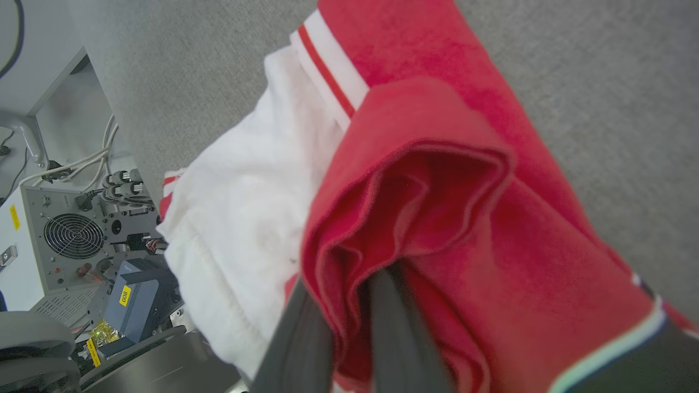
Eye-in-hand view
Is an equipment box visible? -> yep
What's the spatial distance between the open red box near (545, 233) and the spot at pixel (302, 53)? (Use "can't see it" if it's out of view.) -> can't see it
